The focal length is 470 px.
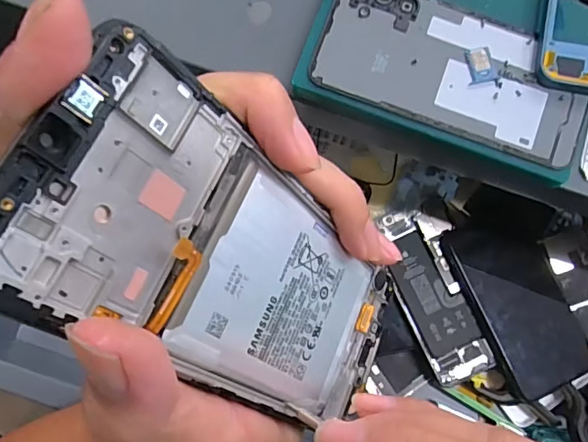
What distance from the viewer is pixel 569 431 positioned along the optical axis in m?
0.371

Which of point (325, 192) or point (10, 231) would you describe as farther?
point (325, 192)

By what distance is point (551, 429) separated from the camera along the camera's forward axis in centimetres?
38.8

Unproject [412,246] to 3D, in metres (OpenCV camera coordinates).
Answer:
(0.104, 0.022, 0.407)

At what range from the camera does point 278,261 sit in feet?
0.512

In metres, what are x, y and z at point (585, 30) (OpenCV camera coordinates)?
(0.170, -0.111, 0.271)

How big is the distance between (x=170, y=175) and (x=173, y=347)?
46 mm

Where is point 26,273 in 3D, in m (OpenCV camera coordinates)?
(-0.058, 0.011, 0.105)

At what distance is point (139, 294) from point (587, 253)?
40.8 centimetres

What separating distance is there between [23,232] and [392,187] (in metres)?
0.348

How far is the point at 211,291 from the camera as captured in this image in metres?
0.136

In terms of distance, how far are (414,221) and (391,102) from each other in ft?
0.554

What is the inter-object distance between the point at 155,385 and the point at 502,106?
0.239 meters

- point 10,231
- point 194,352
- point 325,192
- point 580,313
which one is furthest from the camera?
point 580,313

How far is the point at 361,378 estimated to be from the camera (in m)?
0.200

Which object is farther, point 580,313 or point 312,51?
point 580,313

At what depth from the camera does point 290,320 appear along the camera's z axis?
0.161m

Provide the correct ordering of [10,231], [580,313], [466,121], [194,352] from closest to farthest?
[10,231]
[194,352]
[466,121]
[580,313]

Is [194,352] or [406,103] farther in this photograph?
[406,103]

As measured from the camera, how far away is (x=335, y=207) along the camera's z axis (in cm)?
17.0

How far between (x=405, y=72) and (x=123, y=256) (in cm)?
20.4

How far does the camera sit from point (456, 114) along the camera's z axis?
10.39 inches

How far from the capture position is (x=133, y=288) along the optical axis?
12.4cm
